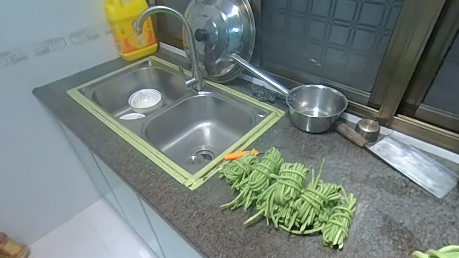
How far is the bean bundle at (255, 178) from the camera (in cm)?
61.6
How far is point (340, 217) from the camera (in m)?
0.545
